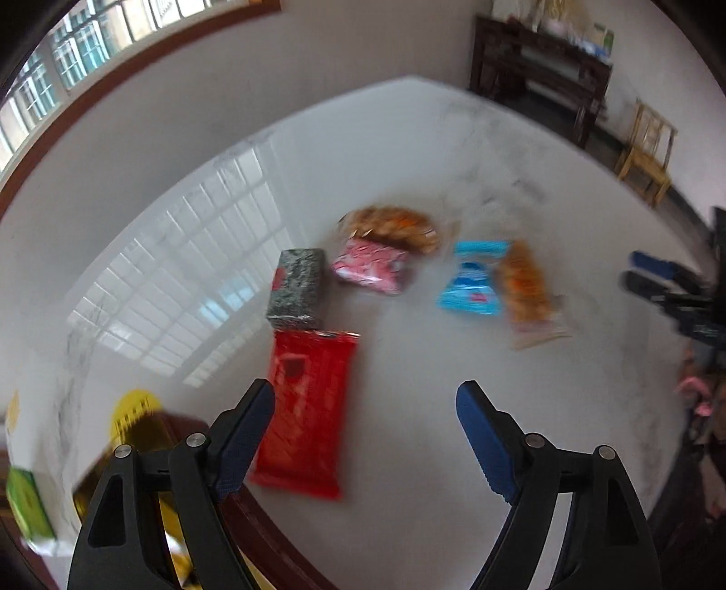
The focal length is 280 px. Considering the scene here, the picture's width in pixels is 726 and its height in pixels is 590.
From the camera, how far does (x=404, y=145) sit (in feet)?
1.028

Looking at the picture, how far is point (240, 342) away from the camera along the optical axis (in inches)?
8.16

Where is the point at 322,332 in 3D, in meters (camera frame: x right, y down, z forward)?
(-0.029, 0.018, 0.194)

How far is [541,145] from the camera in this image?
320 mm

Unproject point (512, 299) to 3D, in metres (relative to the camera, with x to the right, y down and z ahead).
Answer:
(0.108, -0.005, 0.182)

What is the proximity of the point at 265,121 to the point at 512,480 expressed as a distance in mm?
1157

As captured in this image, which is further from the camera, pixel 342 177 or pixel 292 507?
pixel 342 177

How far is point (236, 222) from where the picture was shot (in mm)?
272

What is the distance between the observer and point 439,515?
139 millimetres

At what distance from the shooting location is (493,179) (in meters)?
0.275

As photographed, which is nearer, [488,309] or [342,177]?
[488,309]

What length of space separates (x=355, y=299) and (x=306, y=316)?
46 millimetres

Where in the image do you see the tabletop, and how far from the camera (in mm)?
(409, 454), 161 mm

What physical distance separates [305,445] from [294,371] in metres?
0.050

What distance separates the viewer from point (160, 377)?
197mm

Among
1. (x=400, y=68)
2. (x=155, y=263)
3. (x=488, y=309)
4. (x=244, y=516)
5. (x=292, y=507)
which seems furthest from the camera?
(x=400, y=68)

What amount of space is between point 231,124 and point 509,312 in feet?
3.388

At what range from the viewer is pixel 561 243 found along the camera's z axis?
0.227 metres
